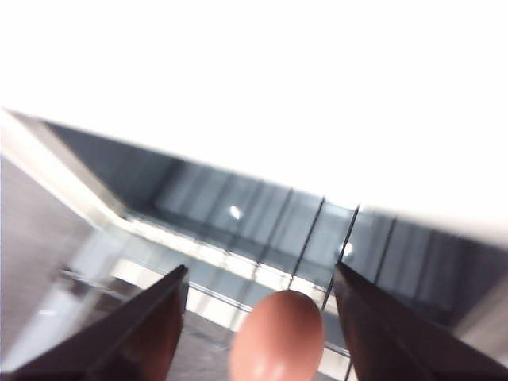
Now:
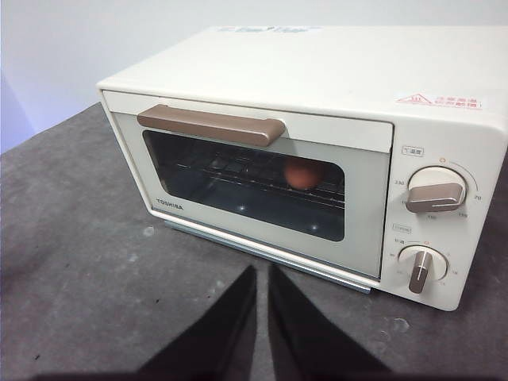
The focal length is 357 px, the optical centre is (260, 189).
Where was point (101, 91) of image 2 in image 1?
out of view
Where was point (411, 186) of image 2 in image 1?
out of view
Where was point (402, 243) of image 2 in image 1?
out of view
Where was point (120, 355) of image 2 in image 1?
out of view
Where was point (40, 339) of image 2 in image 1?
out of view
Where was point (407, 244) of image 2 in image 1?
out of view
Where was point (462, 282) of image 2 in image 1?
out of view
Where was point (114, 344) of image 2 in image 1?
out of view
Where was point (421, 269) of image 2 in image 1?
out of view
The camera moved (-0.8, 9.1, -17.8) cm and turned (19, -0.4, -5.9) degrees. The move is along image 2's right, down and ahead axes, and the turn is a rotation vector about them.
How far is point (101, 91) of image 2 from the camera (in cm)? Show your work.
In image 1: out of view, so can't triangulate
Depth by eye: about 37.0 cm
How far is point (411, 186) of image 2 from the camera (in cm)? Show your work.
In image 1: out of view, so can't triangulate
Depth by eye: about 25.2 cm
